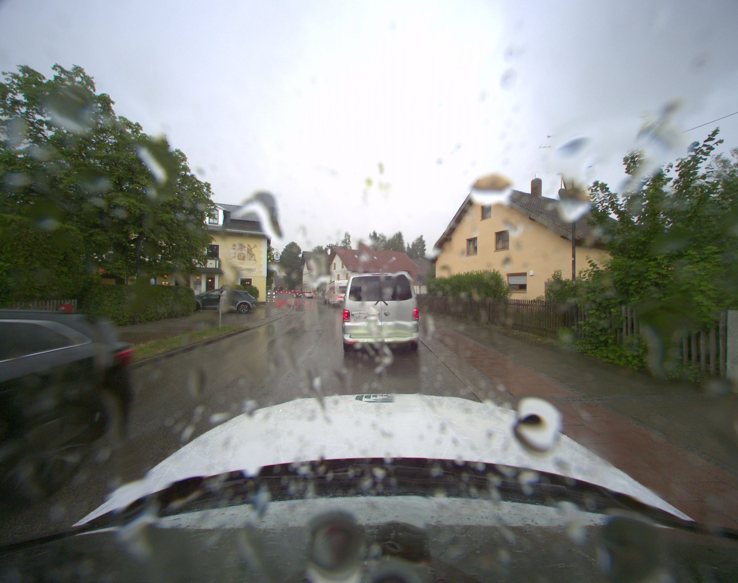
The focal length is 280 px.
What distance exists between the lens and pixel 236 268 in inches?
1011

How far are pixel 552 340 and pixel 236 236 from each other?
2616 centimetres

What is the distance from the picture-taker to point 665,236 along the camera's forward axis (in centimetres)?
510

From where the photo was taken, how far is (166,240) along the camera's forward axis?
35.9 ft

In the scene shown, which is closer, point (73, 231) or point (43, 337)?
point (43, 337)

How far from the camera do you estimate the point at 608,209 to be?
573 centimetres

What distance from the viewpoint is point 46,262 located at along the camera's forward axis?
7801 mm

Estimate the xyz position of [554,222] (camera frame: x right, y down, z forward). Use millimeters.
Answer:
(8853, -3268, 13538)

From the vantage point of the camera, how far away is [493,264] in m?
17.8

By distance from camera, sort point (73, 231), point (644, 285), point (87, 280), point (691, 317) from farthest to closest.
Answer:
point (87, 280) > point (73, 231) > point (644, 285) > point (691, 317)

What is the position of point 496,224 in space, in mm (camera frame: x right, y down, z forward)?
(7803, -4086, 17560)

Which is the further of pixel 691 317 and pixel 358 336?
pixel 358 336

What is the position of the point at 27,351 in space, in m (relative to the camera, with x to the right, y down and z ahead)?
(-2.99, 0.53, 2.38)

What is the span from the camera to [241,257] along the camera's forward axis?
25834 mm

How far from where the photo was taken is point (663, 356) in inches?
178

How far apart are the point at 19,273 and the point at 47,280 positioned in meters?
0.63

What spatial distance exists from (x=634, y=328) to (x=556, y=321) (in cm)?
203

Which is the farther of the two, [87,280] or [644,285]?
[87,280]

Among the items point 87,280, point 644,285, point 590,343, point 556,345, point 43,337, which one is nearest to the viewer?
point 43,337

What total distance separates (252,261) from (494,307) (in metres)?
22.8

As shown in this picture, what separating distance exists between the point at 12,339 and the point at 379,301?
5158 millimetres

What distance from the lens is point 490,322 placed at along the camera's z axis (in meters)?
10.6

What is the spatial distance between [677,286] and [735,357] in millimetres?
1154
